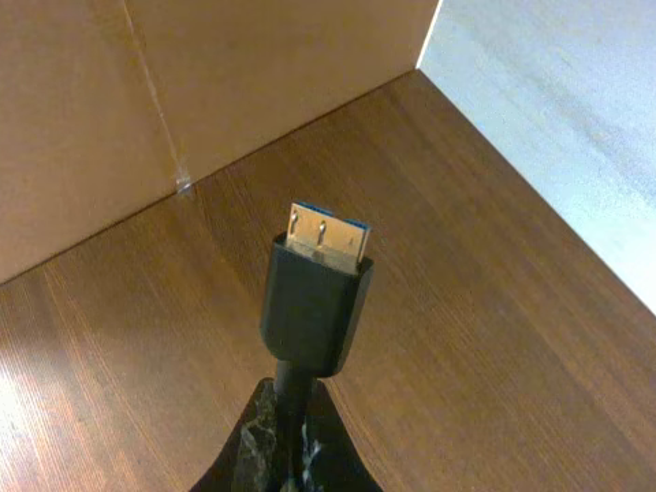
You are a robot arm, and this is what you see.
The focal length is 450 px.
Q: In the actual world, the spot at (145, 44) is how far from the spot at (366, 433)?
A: ~45.7 cm
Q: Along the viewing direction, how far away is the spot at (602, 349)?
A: ~57.4 cm
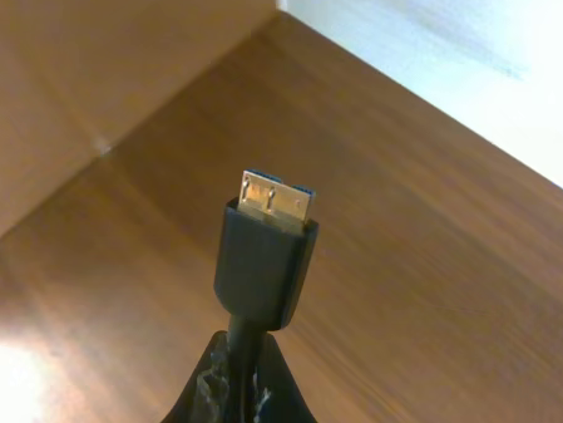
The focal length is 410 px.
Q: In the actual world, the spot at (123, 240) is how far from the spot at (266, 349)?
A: ~54.6 cm
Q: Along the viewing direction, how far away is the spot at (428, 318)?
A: ~53.9 cm
